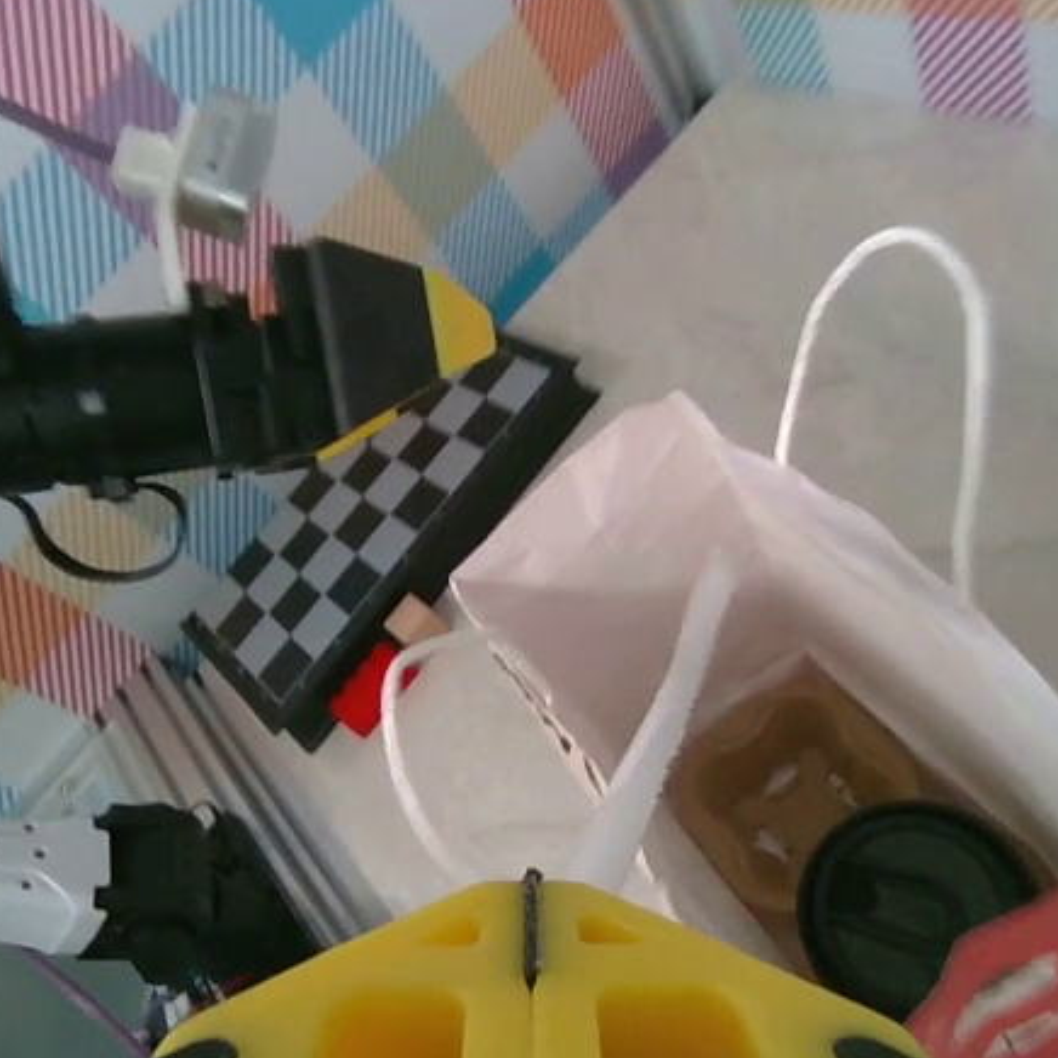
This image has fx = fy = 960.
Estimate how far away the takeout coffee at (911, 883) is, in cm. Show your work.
Actual size ≈ 8.5 cm
Endpoints: (816, 971), (982, 818)
Size in the image = √((982 − 816)² + (971 − 818)²) = 226 px
Distance = focal length × actual size ÷ size in the image = 960 × 8.5 ÷ 226 = 36.1 cm
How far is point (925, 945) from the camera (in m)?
0.35
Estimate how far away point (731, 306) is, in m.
0.72
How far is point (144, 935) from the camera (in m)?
0.53
